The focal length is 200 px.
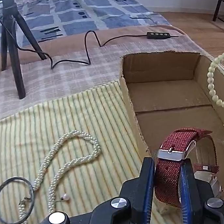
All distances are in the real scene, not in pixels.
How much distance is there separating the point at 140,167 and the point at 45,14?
2.531 ft

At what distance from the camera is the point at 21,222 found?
0.204 meters

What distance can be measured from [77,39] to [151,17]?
0.350 meters

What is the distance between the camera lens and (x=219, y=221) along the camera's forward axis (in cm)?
6.0

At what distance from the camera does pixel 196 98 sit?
1.132 feet

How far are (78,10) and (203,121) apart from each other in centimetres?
72.1

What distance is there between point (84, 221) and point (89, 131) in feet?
0.768

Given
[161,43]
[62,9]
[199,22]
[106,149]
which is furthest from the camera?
[199,22]

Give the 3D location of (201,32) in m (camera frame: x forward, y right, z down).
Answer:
(1.425, 0.692, -0.662)

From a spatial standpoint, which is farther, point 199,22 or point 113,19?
point 199,22

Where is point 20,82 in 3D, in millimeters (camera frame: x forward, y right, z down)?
(374, -187, -58)

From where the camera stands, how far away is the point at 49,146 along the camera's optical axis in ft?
0.952

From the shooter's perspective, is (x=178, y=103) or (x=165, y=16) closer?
(x=178, y=103)

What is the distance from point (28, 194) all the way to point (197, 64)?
373mm

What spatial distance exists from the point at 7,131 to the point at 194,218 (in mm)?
319

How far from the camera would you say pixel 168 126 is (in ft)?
1.003

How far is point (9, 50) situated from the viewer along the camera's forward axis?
34.7 cm

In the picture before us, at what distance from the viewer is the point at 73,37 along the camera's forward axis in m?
0.538

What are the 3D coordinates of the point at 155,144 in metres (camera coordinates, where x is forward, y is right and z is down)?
(0.284, 0.062, 0.047)

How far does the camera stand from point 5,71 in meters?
0.436

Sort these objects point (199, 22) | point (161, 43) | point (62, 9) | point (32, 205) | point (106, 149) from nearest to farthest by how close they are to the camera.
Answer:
point (32, 205)
point (106, 149)
point (161, 43)
point (62, 9)
point (199, 22)

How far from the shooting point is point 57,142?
0.288 meters

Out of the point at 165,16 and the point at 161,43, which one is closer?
the point at 161,43
